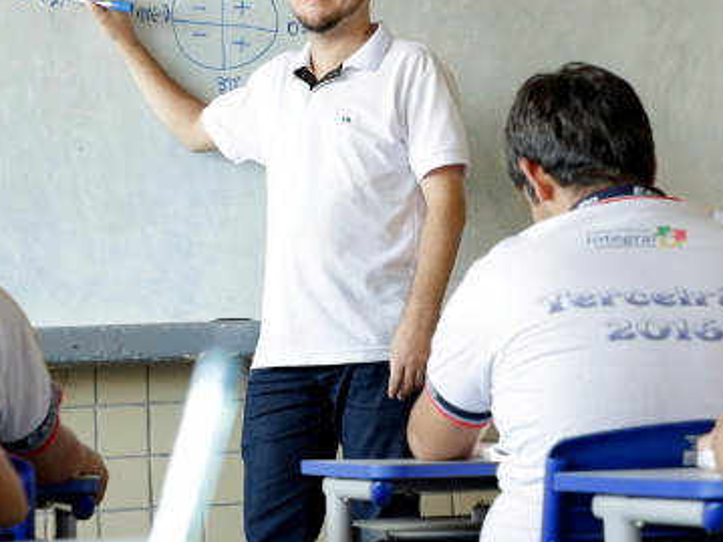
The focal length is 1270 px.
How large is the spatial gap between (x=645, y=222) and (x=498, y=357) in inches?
12.7

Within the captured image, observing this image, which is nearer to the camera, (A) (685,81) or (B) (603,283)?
(B) (603,283)

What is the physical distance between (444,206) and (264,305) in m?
0.53

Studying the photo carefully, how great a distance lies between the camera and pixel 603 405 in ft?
6.65

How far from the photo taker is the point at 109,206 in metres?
3.49

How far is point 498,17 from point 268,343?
1.26 m

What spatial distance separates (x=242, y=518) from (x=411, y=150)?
3.78 feet

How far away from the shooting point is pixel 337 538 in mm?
2467

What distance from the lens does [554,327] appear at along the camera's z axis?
205 centimetres

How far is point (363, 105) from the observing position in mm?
3253

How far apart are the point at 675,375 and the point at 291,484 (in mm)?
1443

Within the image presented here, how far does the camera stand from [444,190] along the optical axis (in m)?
3.18

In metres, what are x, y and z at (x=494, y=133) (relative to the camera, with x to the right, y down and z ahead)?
(0.38, -0.39, 3.75)

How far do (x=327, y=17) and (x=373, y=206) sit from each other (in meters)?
0.51

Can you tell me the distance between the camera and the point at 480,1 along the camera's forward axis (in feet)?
12.5

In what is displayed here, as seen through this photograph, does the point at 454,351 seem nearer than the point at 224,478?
Yes

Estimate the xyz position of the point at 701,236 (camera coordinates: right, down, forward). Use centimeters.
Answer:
(54, -5, 209)

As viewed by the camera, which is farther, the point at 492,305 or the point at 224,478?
the point at 224,478

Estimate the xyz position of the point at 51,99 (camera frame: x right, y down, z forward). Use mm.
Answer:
(-853, -472, 3470)

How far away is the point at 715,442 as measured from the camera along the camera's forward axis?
1.66 meters

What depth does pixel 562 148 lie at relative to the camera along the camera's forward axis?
234 cm
